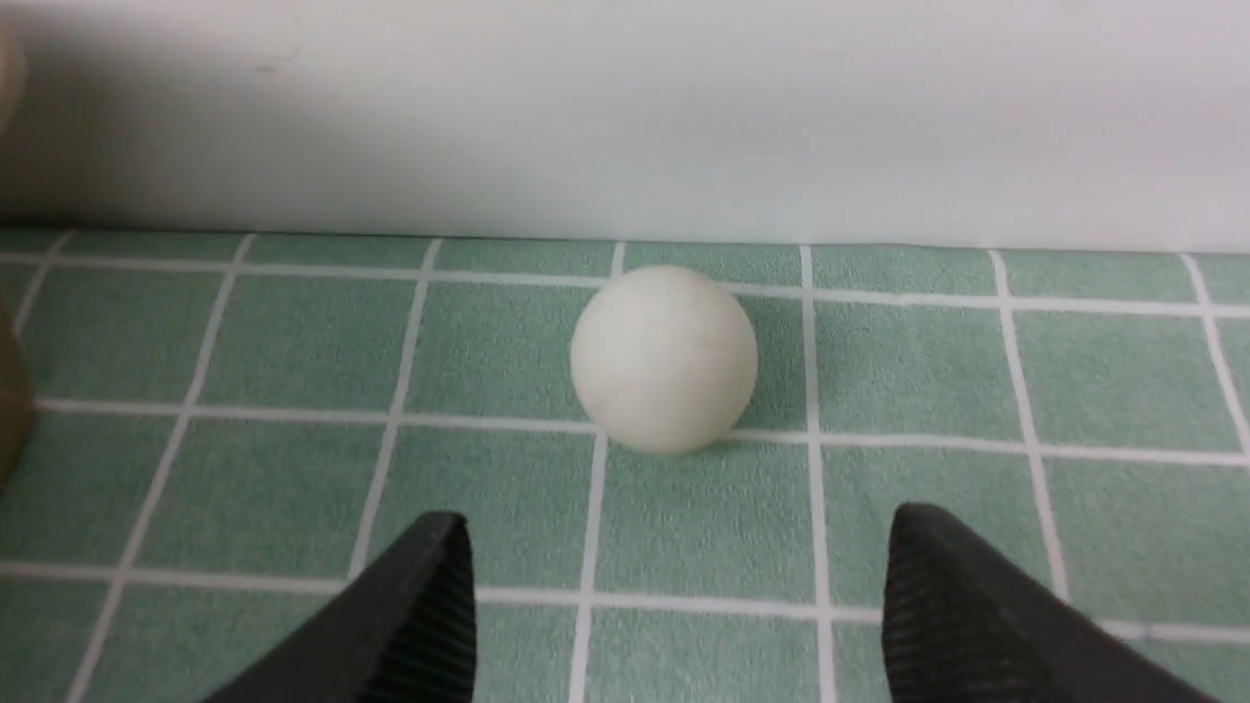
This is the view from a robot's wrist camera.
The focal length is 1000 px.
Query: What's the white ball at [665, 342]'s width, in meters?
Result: 0.040 m
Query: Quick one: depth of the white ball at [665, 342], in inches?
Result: 8.1 in
